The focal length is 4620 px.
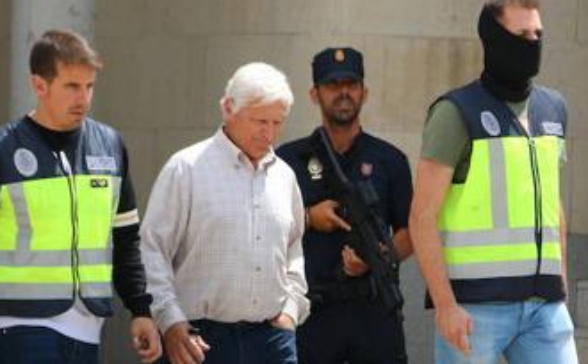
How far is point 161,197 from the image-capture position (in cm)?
1519

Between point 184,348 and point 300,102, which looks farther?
point 300,102

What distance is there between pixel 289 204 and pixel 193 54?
680 centimetres

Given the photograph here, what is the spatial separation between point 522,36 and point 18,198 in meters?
1.78

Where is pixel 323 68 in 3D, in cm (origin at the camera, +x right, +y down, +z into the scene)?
(11, -42, 1704)

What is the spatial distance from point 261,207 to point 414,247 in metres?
0.56

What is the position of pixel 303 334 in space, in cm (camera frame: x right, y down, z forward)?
(4, 55, 1664)

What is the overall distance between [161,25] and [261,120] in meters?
7.39

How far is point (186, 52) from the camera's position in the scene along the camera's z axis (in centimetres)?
2236

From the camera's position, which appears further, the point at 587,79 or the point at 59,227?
the point at 587,79

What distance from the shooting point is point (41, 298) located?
1491cm

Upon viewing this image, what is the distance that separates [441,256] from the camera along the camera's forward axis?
15.2 metres

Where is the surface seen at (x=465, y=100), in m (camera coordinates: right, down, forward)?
(0.57, -0.27, 15.34)

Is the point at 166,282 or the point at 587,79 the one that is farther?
the point at 587,79

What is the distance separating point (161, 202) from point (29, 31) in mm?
5039

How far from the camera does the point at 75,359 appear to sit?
15057 millimetres

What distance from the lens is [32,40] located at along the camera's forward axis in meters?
20.0

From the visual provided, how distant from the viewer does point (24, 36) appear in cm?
2011

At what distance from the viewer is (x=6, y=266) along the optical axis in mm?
14992

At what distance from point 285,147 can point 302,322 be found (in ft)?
5.97

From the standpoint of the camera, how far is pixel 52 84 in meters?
15.0
